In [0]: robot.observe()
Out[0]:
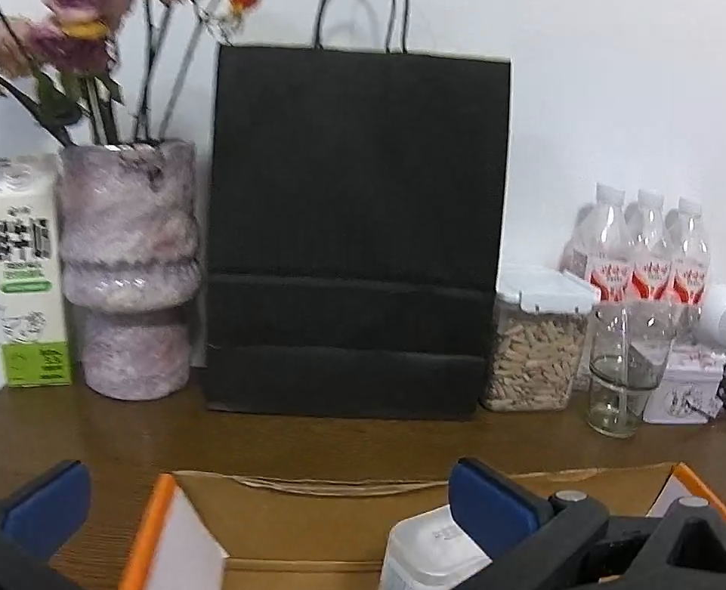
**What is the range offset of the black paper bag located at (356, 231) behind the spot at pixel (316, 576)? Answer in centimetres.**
Depth difference is 17.1 centimeters.

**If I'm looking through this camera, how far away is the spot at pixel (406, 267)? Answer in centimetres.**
Its depth is about 49.5 centimeters.

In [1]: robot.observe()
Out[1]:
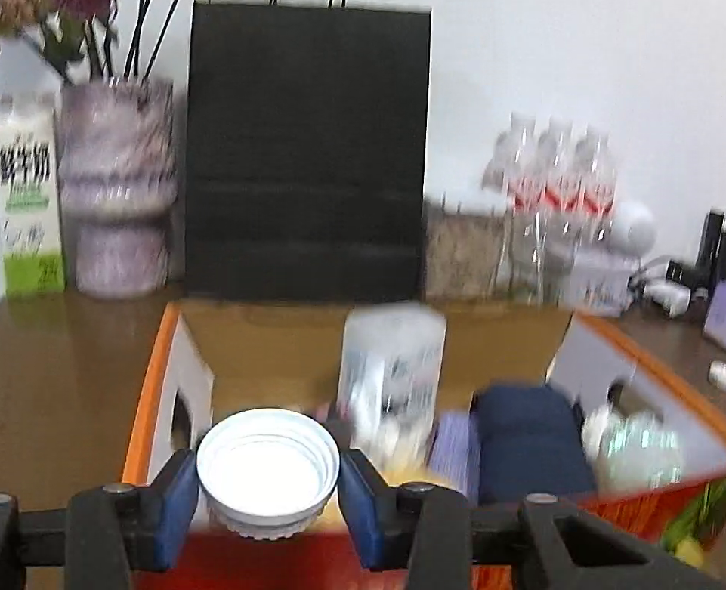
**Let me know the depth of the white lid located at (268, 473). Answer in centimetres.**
It's about 13.7 centimeters away.

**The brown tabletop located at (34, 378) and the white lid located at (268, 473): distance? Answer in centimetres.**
Roughly 36.7 centimeters.

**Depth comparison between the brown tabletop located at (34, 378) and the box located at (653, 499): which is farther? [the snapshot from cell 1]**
I'd go with the brown tabletop.

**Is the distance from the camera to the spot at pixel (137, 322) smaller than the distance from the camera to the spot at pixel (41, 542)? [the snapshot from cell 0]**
Nope

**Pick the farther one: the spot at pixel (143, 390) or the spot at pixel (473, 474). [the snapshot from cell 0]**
My answer is the spot at pixel (143, 390).

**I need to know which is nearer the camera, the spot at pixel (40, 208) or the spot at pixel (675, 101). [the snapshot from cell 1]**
The spot at pixel (40, 208), it seems.

